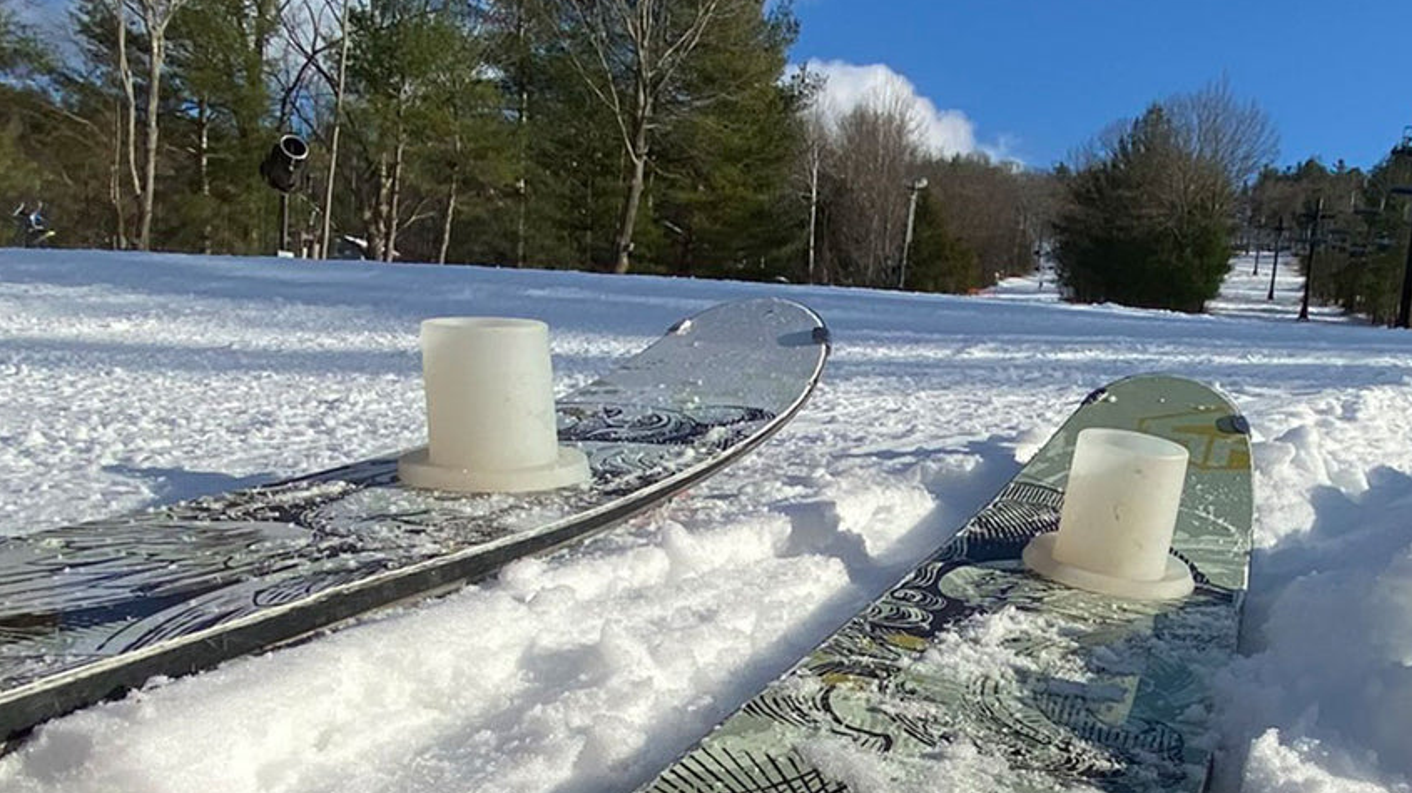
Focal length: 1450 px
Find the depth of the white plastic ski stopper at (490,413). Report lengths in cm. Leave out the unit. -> 57.7
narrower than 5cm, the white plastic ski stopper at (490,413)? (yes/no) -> No
